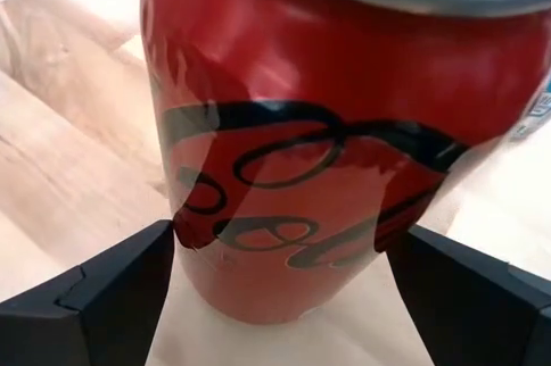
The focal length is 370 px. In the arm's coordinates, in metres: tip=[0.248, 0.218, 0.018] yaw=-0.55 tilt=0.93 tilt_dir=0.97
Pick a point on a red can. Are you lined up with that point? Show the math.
Red can: pixel (345, 133)
Going straight down, the gripper lands at: (284, 231)
Gap right in the picture: about -0.001 m
Gap up in the picture: about -0.011 m, ignoring height (the point only appears above the landing spot because of the viewpoint)
Picture right, in the arm's axes = (cos(yaw), sin(yaw)) = (cos(-0.55), sin(-0.55)) = (0.853, -0.523)
Picture up, in the arm's axes = (-sin(yaw), cos(yaw)) = (0.523, 0.853)
Move = gap right * picture right + gap up * picture up = -0.001 * (0.853, -0.523) + (-0.011) * (0.523, 0.853) = (-0.007, -0.009) m
Target = tip + move = (0.248, 0.218) + (-0.007, -0.009) = (0.241, 0.209) m
Distance to move = sqrt((-0.007)^2 + (-0.009)^2) = 0.011 m
Lined up (within 0.02 m)? 0.011 < 0.02, so yes
